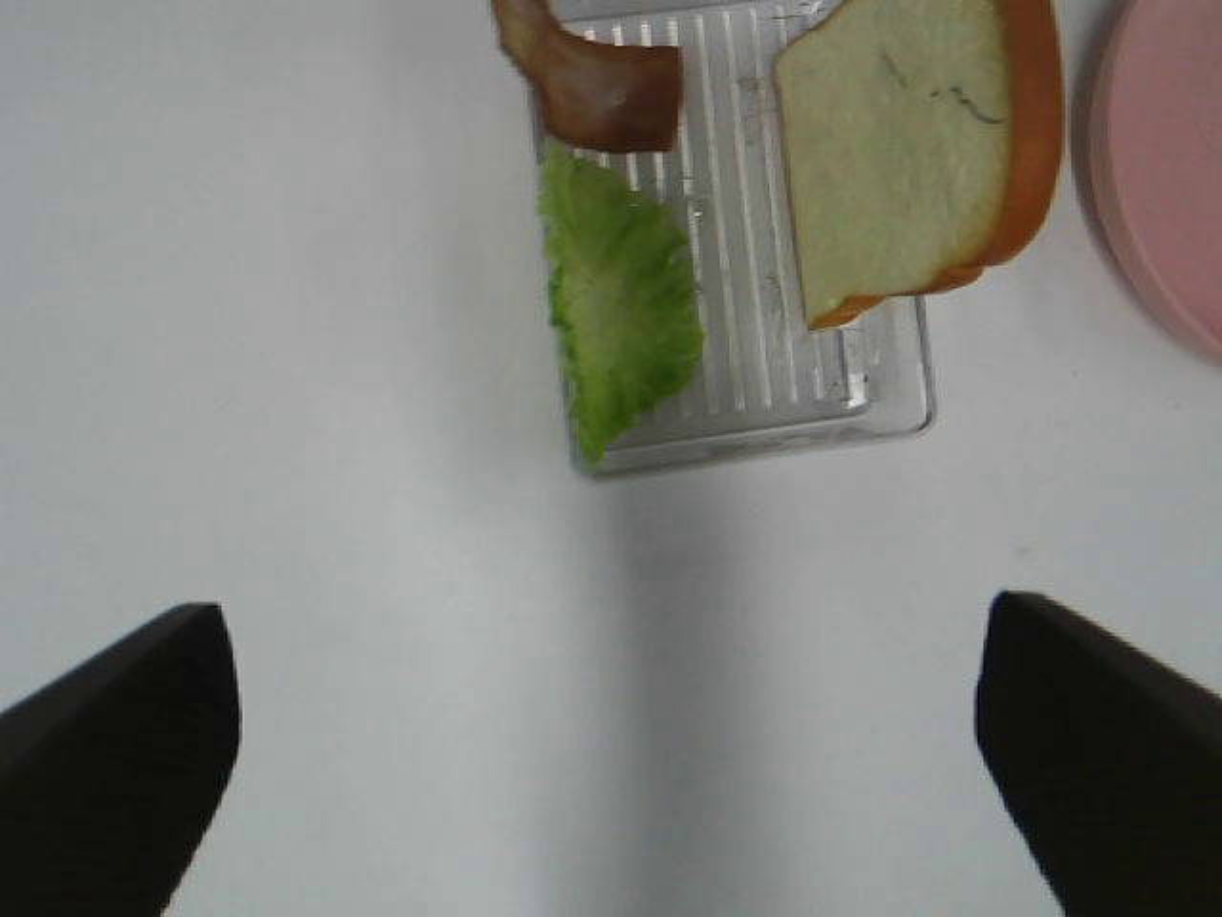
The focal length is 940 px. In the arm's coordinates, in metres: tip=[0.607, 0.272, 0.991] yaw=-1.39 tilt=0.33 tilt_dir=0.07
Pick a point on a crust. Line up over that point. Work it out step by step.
Crust: pixel (1033, 46)
Going straight down, the gripper lands at: (570, 470)
Offset right in the picture ≈ 0.118 m
Offset up in the picture ≈ 0.126 m
Picture right, in the arm's axes = (cos(yaw), sin(yaw)) = (cos(-1.39), sin(-1.39)) = (0.180, -0.984)
Picture up, in the arm's axes = (-sin(yaw), cos(yaw)) = (0.984, 0.180)
Move = offset right · picture right + offset up · picture up = 0.118 · (0.180, -0.984) + 0.126 · (0.984, 0.180) = (0.145, -0.093) m
Target = tip + move = (0.607, 0.272) + (0.145, -0.093) = (0.752, 0.179) m
Distance to move = √(0.145² + (-0.093)²) = 0.172 m
Lined up before moving (within 0.02 m)? 0.172 ≥ 0.02, so no
